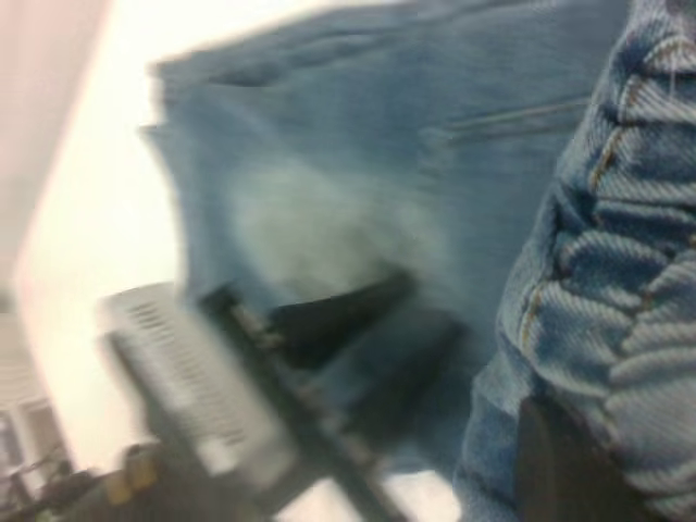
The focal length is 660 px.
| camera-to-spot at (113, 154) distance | 0.536 m |
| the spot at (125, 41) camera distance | 0.474 m |
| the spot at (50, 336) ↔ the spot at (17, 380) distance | 0.316 m |
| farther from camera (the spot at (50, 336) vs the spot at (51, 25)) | the spot at (50, 336) |
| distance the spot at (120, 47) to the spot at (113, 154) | 0.091 m |
